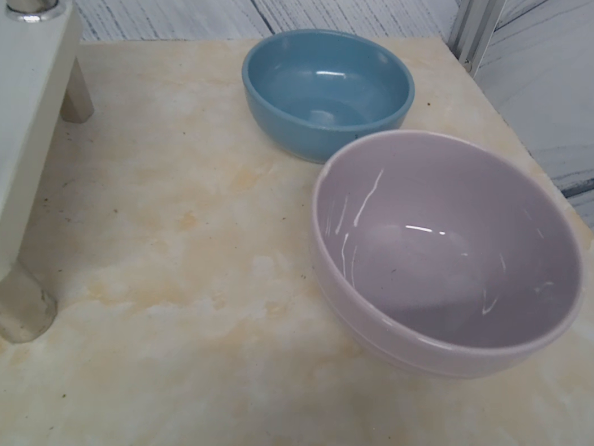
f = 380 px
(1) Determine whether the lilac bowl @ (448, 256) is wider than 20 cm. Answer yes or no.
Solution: no
